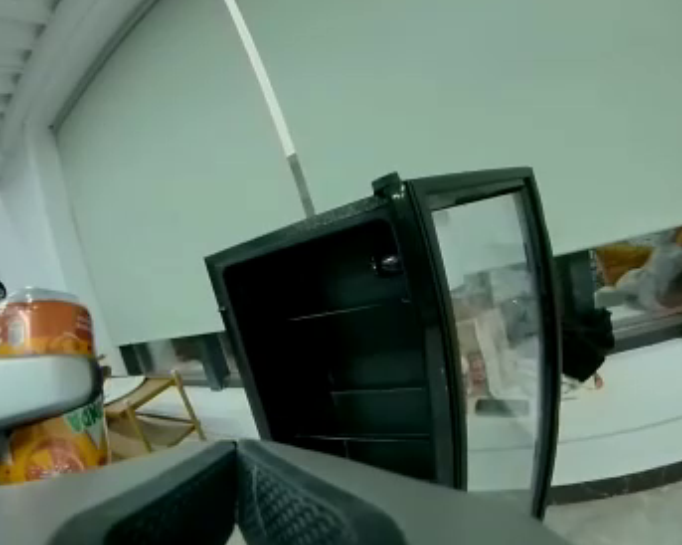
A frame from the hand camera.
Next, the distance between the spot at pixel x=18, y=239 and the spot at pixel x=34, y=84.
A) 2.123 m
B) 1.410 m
B
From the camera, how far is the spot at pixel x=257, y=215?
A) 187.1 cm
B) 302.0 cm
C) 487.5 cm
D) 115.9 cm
D
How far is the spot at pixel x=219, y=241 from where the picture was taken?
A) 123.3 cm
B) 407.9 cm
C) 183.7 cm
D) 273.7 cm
A
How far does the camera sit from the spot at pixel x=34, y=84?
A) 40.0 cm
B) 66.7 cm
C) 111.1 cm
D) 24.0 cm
C
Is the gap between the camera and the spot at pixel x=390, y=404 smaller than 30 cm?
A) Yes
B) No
B
